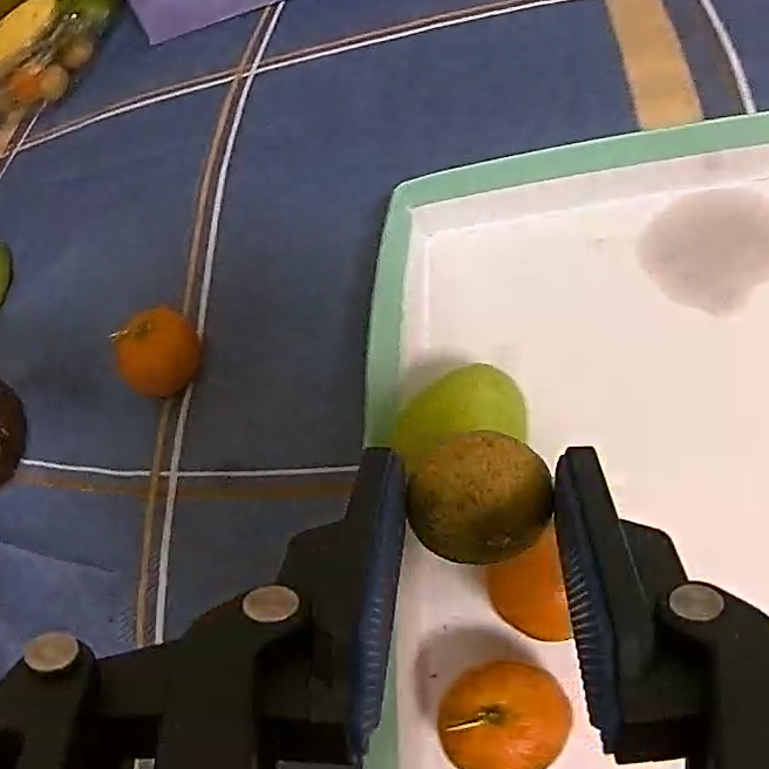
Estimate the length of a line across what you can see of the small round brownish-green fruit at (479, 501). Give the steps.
Actual span: about 2.4 cm
Edge pixels: (479, 431), (479, 564)
Span in pixels = 564 - 431 = 133 px
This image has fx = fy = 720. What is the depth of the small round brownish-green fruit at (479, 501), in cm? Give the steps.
Distance from the camera = focal length * actual span / span in pixels = 720 * 2.4 / 133 = 13.0 cm
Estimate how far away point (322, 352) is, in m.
0.27
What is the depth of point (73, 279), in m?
0.33
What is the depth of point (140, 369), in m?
0.26
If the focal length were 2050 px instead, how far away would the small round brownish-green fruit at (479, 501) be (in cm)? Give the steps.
Distance from the camera = focal length * actual span / span in pixels = 2050 * 2.4 / 133 = 37.0 cm
